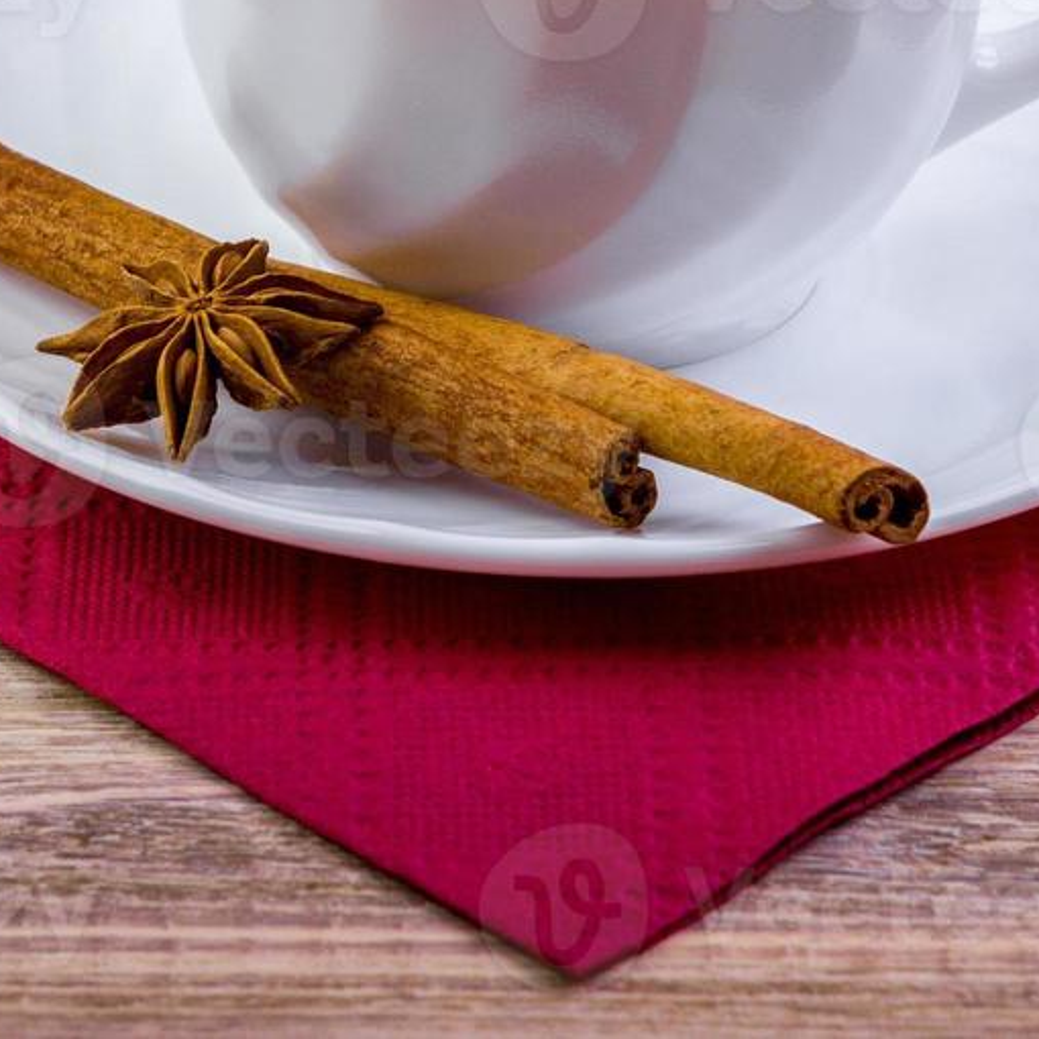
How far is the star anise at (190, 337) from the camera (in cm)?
66.4
